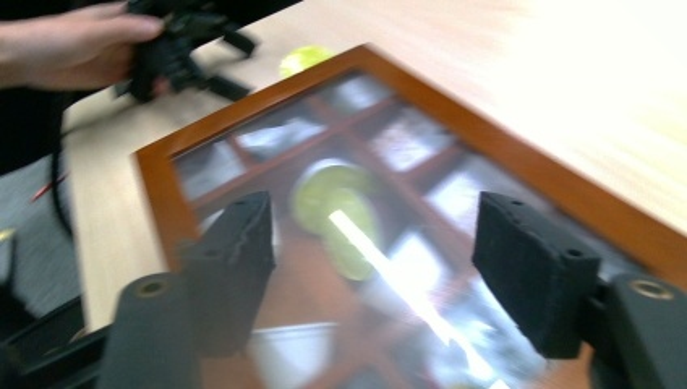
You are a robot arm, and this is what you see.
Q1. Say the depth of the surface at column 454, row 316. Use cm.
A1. The surface at column 454, row 316 has a depth from the camera of 16 cm.

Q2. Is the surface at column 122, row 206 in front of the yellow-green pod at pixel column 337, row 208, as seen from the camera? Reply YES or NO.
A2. NO.

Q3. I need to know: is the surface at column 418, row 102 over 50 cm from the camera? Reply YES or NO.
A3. NO.

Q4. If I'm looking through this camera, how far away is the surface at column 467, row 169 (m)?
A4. Looking through the camera, the surface at column 467, row 169 is about 0.21 m away.

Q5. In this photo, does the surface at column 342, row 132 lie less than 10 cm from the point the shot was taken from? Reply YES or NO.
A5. NO.

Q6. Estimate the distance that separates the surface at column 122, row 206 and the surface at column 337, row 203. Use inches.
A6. Taking depth into account, the surface at column 122, row 206 and the surface at column 337, row 203 are 8 in apart.

